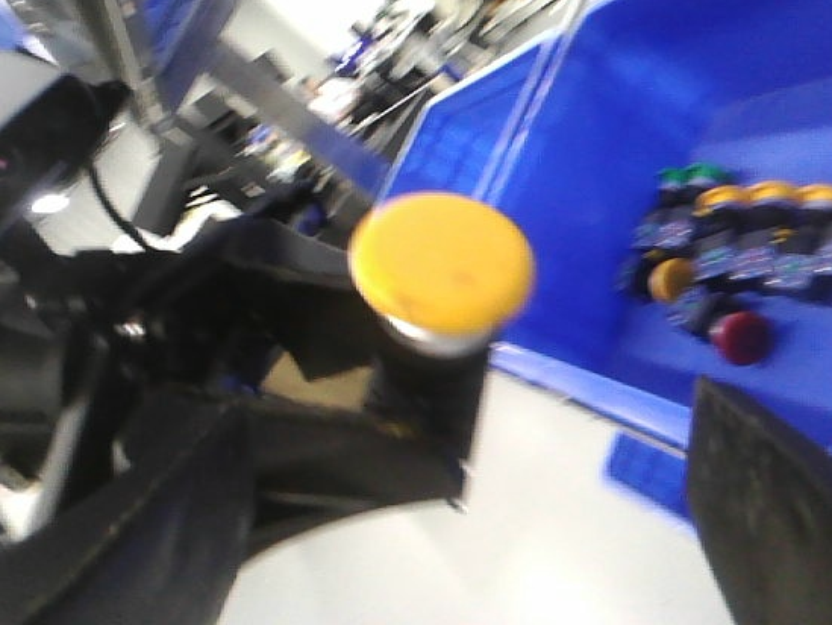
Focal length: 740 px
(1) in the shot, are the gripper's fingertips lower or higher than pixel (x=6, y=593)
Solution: higher
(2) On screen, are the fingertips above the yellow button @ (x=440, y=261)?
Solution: no
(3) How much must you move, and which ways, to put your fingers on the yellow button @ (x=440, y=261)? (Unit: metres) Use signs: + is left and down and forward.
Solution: [+0.00, -0.02, +0.04]
